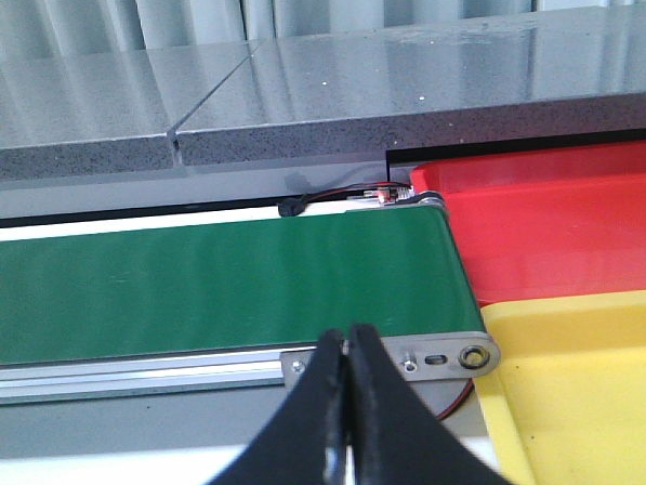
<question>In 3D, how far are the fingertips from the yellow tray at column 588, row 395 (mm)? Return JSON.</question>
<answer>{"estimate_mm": 259}</answer>
